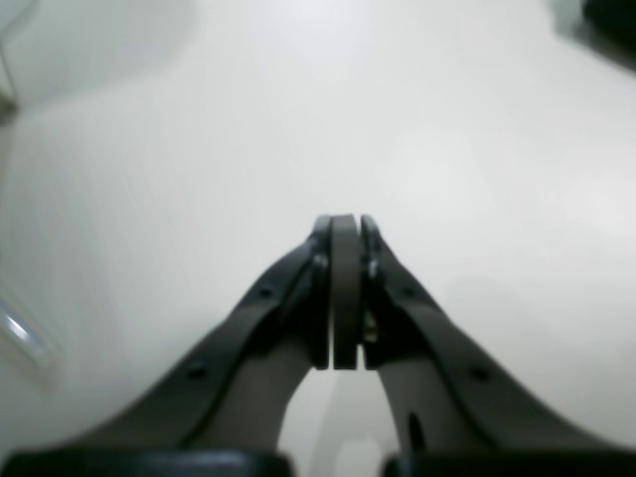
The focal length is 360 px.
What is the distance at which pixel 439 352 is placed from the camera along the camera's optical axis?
66mm

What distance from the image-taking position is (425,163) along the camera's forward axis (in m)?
0.22

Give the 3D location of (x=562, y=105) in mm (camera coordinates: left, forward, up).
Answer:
(-147, 206, 80)

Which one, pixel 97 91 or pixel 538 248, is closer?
pixel 538 248

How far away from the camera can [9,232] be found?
0.964 ft

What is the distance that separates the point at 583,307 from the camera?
181 mm

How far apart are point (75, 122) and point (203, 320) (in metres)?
0.20

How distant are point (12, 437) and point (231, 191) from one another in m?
0.22

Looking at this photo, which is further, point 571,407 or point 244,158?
point 244,158

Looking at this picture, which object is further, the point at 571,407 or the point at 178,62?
the point at 178,62

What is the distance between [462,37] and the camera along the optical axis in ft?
0.76

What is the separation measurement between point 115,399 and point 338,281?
0.682ft

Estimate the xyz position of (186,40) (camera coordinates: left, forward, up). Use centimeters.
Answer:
(10.2, 28.7, 15.4)

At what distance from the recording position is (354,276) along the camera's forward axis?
96 mm

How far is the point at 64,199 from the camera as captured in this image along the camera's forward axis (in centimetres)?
28.7

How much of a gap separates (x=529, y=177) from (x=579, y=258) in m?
0.05

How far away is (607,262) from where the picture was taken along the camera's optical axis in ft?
0.60

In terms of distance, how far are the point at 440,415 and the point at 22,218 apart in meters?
0.35

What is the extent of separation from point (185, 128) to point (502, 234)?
0.749 feet

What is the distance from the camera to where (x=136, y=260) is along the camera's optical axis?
0.25 meters

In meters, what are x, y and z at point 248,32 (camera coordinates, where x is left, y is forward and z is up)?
(0.051, 0.275, 0.155)
